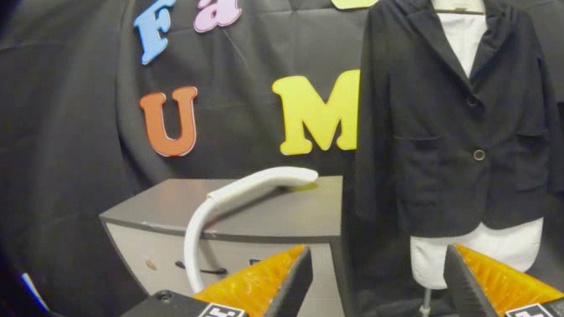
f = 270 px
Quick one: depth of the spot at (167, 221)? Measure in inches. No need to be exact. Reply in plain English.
From the lens, the spot at (167, 221) is about 19 in away.
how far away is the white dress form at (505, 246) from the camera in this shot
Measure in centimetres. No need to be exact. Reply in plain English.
From where the picture was taken, the white dress form at (505, 246) is about 42 cm away.
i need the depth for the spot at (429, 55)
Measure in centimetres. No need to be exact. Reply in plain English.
Measured from the camera, the spot at (429, 55) is 45 cm away.
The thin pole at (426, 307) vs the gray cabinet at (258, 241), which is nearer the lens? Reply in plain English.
From the camera's viewpoint, the closer of the thin pole at (426, 307) and the gray cabinet at (258, 241) is the gray cabinet.
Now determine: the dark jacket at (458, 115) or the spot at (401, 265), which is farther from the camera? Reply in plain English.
Out of the dark jacket at (458, 115) and the spot at (401, 265), the one further from the camera is the spot at (401, 265).
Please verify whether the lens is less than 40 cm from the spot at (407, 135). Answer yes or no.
no
